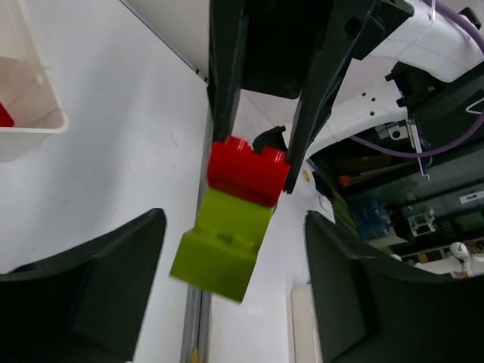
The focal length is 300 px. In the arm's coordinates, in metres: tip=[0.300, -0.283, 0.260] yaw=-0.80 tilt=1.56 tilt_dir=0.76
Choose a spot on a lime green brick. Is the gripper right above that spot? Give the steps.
Lime green brick: pixel (223, 246)
Going straight down, the gripper lands at: (37, 307)
Gap right in the image: about -0.014 m (as if seen from straight overhead; perspective puts the point's pixel right of the landing spot)
Gap up in the image: about -0.025 m (as if seen from straight overhead; perspective puts the point's pixel above the landing spot)
Image right, in the arm's axes = (cos(yaw), sin(yaw)) = (cos(-0.80), sin(-0.80)) = (0.697, -0.717)
Image up, in the arm's axes = (-sin(yaw), cos(yaw)) = (0.717, 0.697)
Move = gap right * image right + gap up * image up = -0.014 * (0.697, -0.717) + (-0.025) * (0.717, 0.697) = (-0.028, -0.007) m
Goal = tip + move = (0.300, -0.283) + (-0.028, -0.007) = (0.272, -0.290) m
Distance to move = sqrt((-0.028)^2 + (-0.007)^2) = 0.029 m
Lined up (within 0.02 m)? 0.029 >= 0.02, so no
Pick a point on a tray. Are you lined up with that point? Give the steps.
Tray: pixel (23, 113)
Going straight down, the gripper lands at: (37, 307)
Gap right in the image: about -0.096 m
Gap up in the image: about 0.161 m
Image right, in the arm's axes = (cos(yaw), sin(yaw)) = (cos(-0.80), sin(-0.80)) = (0.697, -0.717)
Image up, in the arm's axes = (-sin(yaw), cos(yaw)) = (0.717, 0.697)
Move = gap right * image right + gap up * image up = -0.096 * (0.697, -0.717) + 0.161 * (0.717, 0.697) = (0.049, 0.181) m
Goal = tip + move = (0.300, -0.283) + (0.049, 0.181) = (0.349, -0.102) m
Distance to move = sqrt(0.049^2 + 0.181^2) = 0.188 m
Lined up (within 0.02 m)? 0.188 >= 0.02, so no
